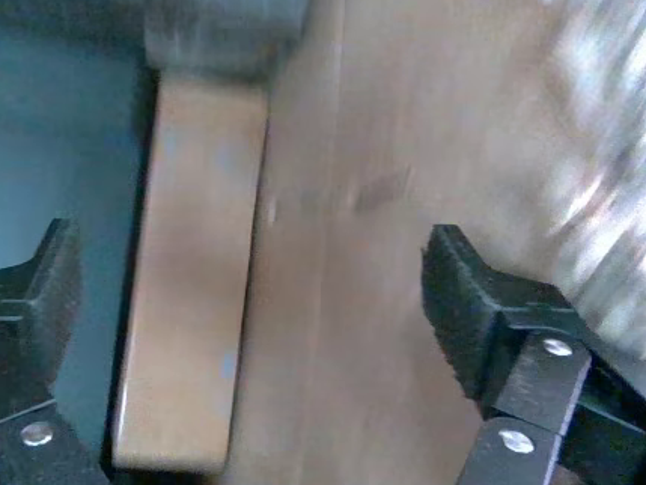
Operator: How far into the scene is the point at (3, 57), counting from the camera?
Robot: 11.4 inches
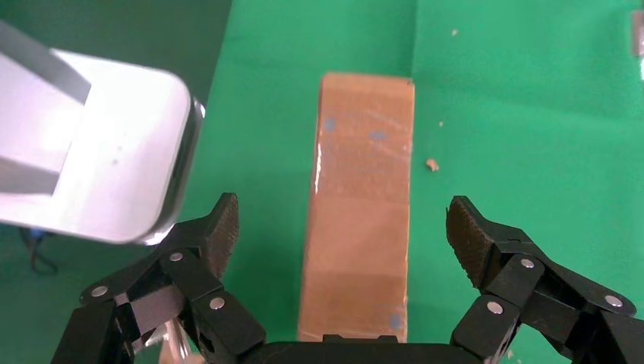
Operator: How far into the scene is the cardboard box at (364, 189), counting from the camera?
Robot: 6.8 inches
